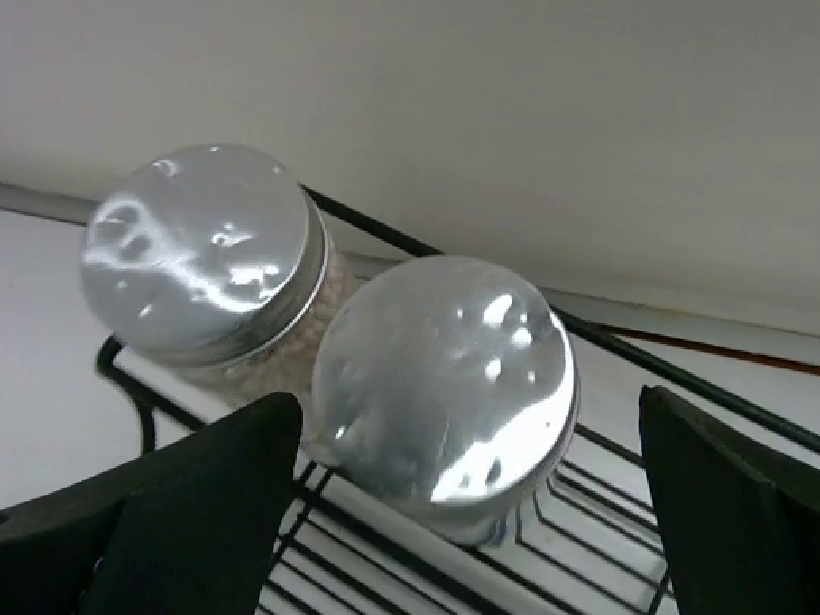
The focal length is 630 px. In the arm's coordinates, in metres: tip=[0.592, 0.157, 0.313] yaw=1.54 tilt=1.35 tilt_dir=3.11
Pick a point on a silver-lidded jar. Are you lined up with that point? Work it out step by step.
Silver-lidded jar: pixel (446, 376)
Spot straight below the gripper: (468, 402)
Gap right in the picture: about -0.004 m
Gap up in the picture: about 0.000 m
Picture right, in the arm's axes = (cos(yaw), sin(yaw)) = (cos(1.54), sin(1.54)) = (0.031, 1.000)
Picture up, in the arm's axes = (-sin(yaw), cos(yaw)) = (-1.000, 0.031)
Move = gap right * picture right + gap up * picture up = -0.004 * (0.031, 1.000) + 0.000 * (-1.000, 0.031) = (0.000, -0.004) m
Target = tip + move = (0.592, 0.157) + (0.000, -0.004) = (0.592, 0.153) m
Length of the move = sqrt(0.000^2 + (-0.004)^2) = 0.004 m
Lined up (within 0.02 m)? 0.004 < 0.02, so yes
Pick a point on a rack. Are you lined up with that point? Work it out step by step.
Rack: pixel (371, 609)
Spot straight below the gripper: (468, 402)
Gap right in the picture: about -0.081 m
Gap up in the picture: about -0.032 m
Picture right, in the arm's axes = (cos(yaw), sin(yaw)) = (cos(1.54), sin(1.54)) = (0.031, 1.000)
Picture up, in the arm's axes = (-sin(yaw), cos(yaw)) = (-1.000, 0.031)
Move = gap right * picture right + gap up * picture up = -0.081 * (0.031, 1.000) + (-0.032) * (-1.000, 0.031) = (0.029, -0.082) m
Target = tip + move = (0.592, 0.157) + (0.029, -0.082) = (0.621, 0.075) m
Length of the move = sqrt(0.029^2 + (-0.082)^2) = 0.087 m
Lined up (within 0.02 m)? 0.087 >= 0.02, so no
